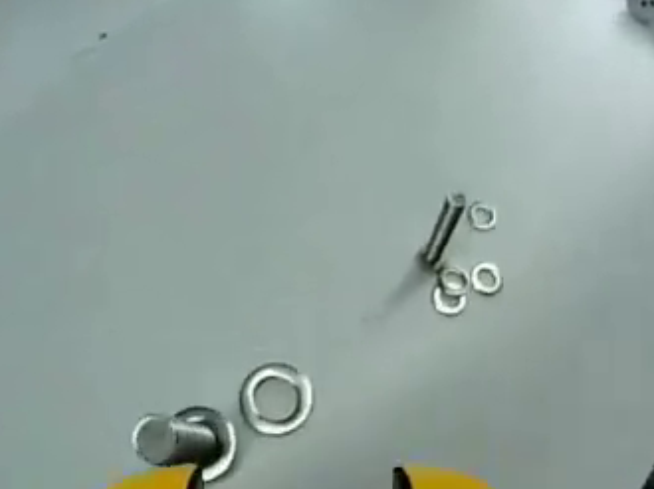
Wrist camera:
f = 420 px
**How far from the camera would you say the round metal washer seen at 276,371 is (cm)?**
21.0

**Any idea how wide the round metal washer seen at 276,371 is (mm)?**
36

